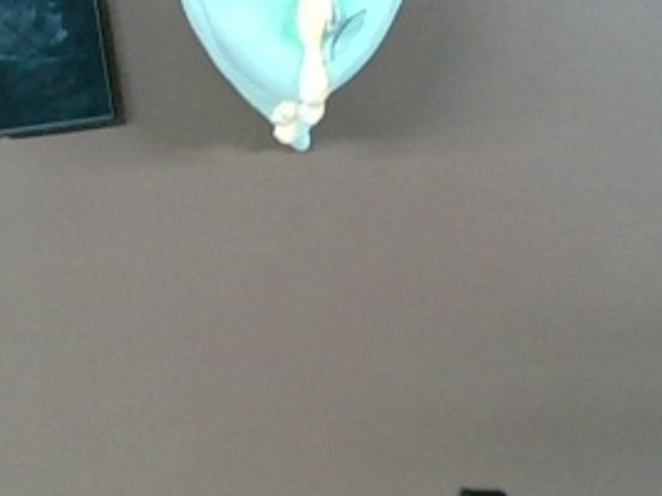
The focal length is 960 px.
Point <638, 450> is at a depth of 65.0 centimetres.
The camera's distance to point <132, 75> comes out to 57.9 centimetres.
Between point <132, 75> and point <353, 410>, the distance is 25.4 centimetres.
Measured in 3D, the distance from point <296, 383> to point <479, 93> is 21.6 centimetres.
The straight-line distance between point <606, 425> and point <638, 450> is 2.7 centimetres.
Relative to the camera, point <606, 425> sits at a depth of 64.5 centimetres.
The distance from the camera to point <21, 281> is 59.3 centimetres.
Measured from the camera, point <296, 383> is 62.1 centimetres away.
